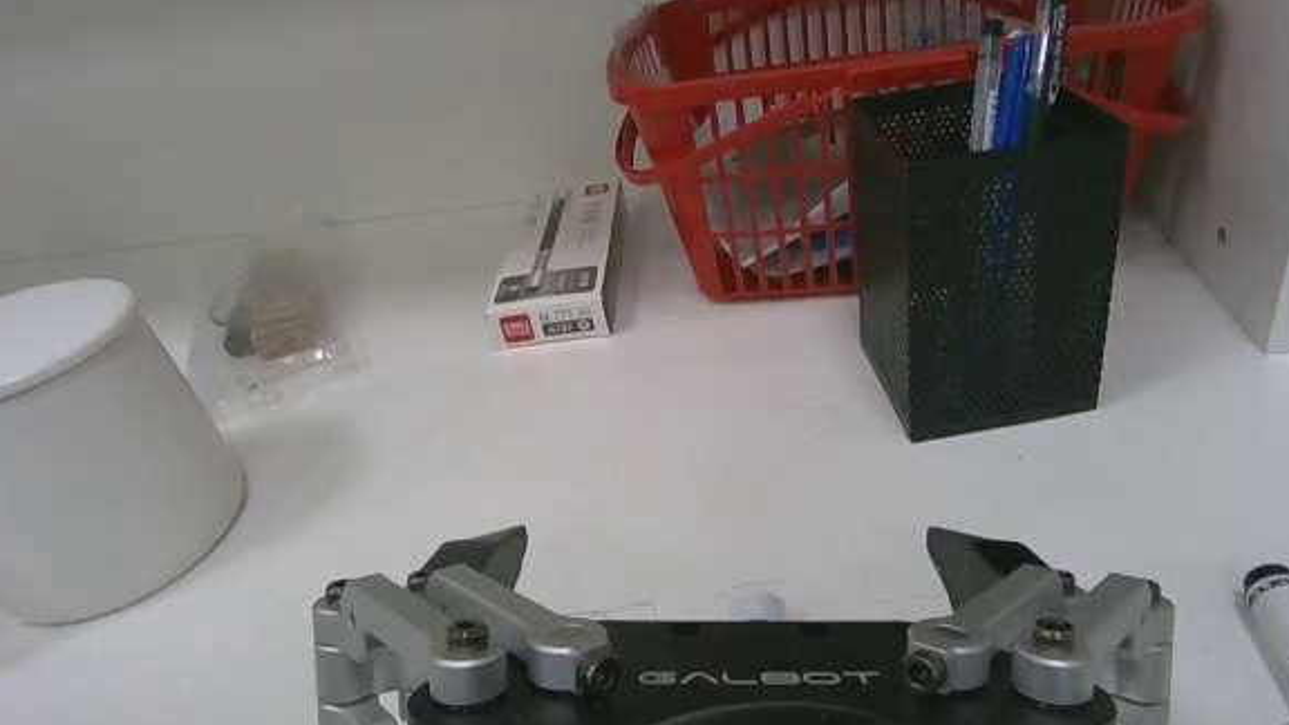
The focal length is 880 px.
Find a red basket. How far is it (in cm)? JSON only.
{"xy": [887, 68], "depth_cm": 33.1}
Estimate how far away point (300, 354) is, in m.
0.442
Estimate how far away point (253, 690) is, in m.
0.275
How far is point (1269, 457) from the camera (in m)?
0.293
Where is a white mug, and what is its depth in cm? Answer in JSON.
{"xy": [79, 450], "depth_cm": 29.0}
